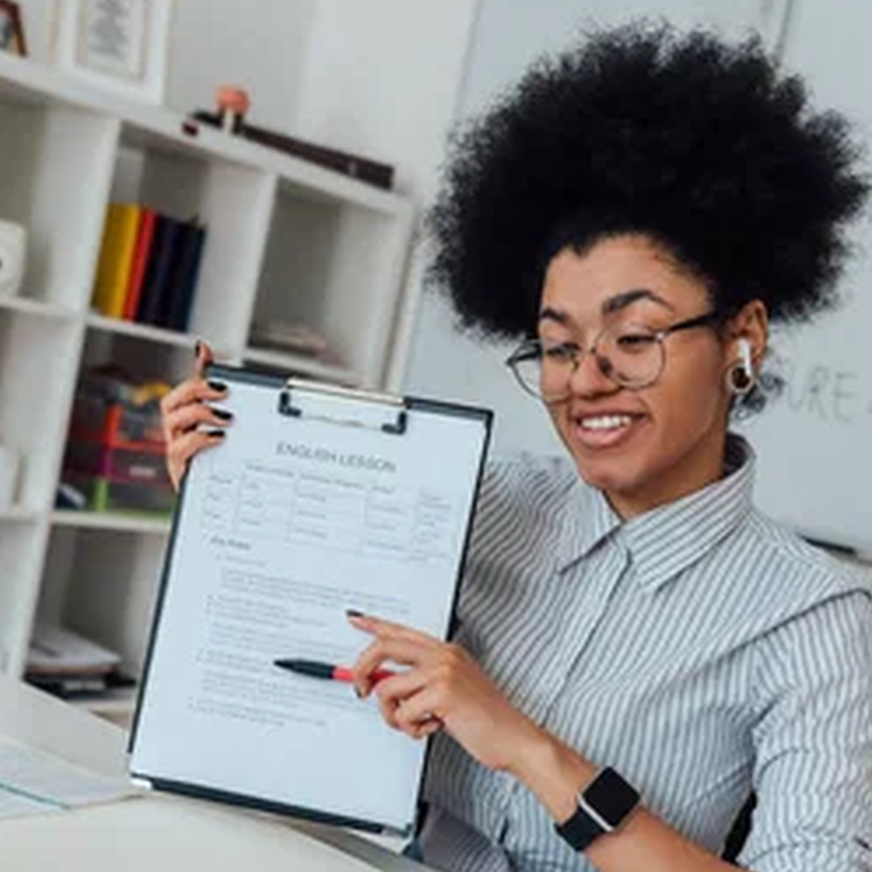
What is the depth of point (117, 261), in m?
2.689
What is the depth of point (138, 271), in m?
2.697
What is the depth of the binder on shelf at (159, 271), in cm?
274.4
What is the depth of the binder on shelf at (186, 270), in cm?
280.1
